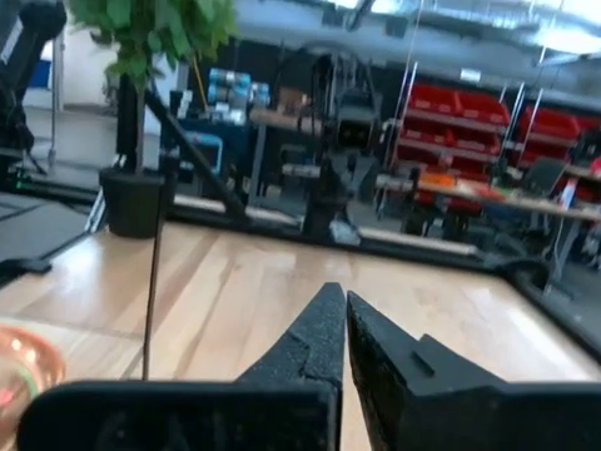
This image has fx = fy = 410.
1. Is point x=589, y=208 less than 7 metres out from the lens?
yep
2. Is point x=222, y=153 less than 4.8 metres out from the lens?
yep
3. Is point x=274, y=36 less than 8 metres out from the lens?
yep
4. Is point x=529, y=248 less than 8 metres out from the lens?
yep
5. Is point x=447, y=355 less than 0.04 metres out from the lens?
nope
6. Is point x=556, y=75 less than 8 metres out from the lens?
yep
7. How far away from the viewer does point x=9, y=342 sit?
0.3 metres
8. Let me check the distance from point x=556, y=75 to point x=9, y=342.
5.4 metres
